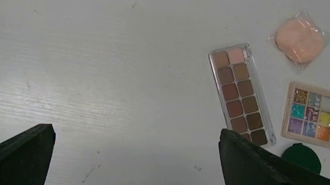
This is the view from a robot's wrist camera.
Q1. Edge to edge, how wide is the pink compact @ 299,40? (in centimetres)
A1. Approximately 5.8 cm

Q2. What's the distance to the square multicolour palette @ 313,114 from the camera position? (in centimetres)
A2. Approximately 38.9 cm

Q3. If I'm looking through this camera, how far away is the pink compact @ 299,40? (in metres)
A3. Approximately 0.388 m

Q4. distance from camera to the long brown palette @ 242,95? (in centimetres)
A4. Approximately 38.0 cm

